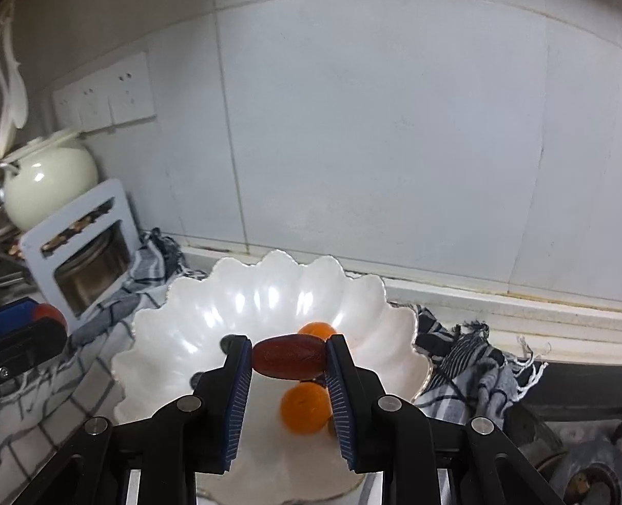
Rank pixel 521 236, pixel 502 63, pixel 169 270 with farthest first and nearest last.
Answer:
pixel 169 270, pixel 521 236, pixel 502 63

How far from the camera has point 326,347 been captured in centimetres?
11.8

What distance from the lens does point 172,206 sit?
424 mm

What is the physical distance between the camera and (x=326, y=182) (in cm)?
33.7

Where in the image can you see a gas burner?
(591, 481)

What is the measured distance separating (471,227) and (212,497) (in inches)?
13.30

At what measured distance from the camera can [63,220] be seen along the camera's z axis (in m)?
0.302

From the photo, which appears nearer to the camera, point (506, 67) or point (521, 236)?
point (506, 67)

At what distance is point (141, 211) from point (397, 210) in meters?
0.382

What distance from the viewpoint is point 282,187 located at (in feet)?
1.169

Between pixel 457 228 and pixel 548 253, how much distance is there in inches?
4.81

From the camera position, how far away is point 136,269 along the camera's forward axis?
407 mm

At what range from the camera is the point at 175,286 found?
1.086ft

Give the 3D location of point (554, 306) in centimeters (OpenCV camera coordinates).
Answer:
(31.0, 6.5, 30.9)

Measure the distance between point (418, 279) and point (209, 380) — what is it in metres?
0.320

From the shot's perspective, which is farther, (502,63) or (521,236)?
(521,236)

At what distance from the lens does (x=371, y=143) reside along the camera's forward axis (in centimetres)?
29.8

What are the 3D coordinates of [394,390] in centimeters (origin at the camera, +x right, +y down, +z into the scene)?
(7.6, 12.2, 25.5)
